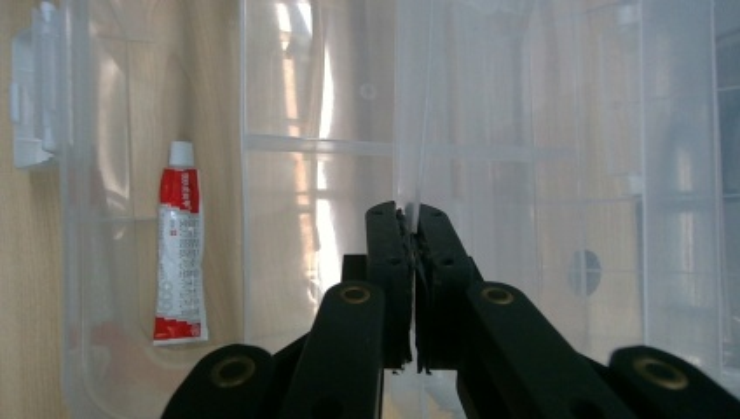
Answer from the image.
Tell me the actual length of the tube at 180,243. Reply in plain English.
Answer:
About 13.6cm, I think.
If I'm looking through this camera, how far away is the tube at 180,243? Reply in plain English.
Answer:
Roughly 24.8cm from the viewpoint.
